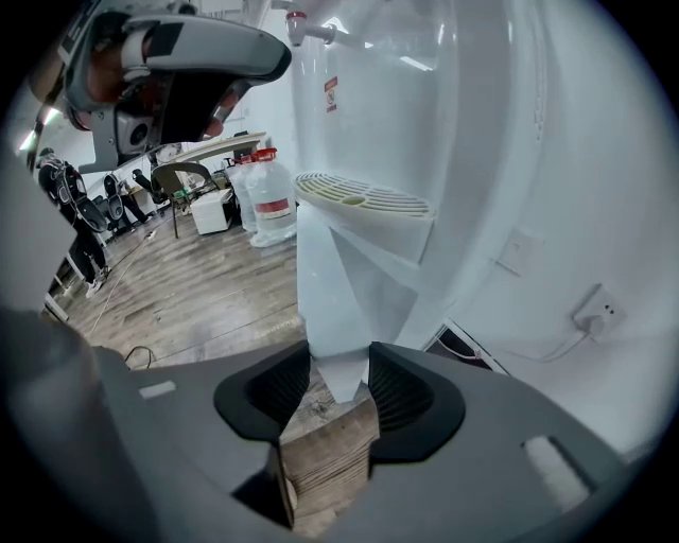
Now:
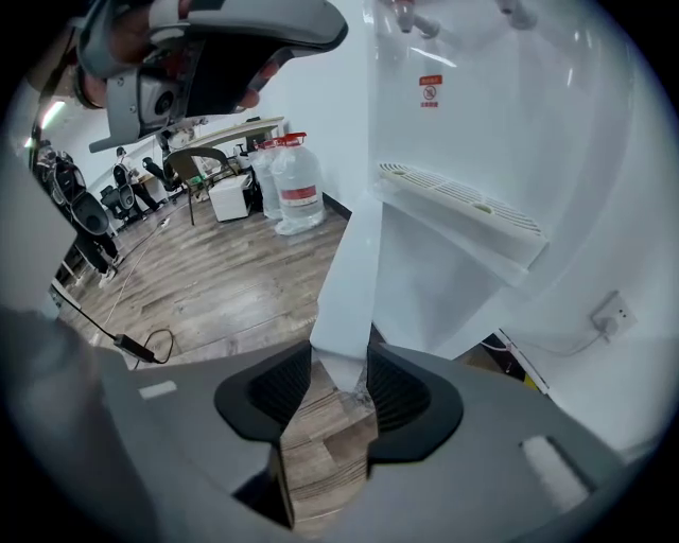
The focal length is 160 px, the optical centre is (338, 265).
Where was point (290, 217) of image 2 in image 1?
[264, 230]
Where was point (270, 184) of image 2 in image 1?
[246, 197]
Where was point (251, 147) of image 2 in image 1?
[238, 161]
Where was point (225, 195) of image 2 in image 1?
[205, 209]
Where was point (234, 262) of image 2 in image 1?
[210, 274]
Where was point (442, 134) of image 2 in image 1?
[339, 134]
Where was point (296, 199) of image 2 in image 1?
[269, 212]
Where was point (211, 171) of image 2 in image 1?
[195, 185]
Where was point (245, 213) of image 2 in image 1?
[225, 226]
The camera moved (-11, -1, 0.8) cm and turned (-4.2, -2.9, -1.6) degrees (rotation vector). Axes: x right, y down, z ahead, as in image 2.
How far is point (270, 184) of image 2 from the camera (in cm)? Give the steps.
Match in image 1: (246, 197)
Lens distortion: too large to triangulate
Depth ≈ 92.1 cm
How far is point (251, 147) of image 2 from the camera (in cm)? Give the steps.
Match in image 1: (238, 161)
Lens distortion: too large to triangulate
Depth ≈ 264.9 cm
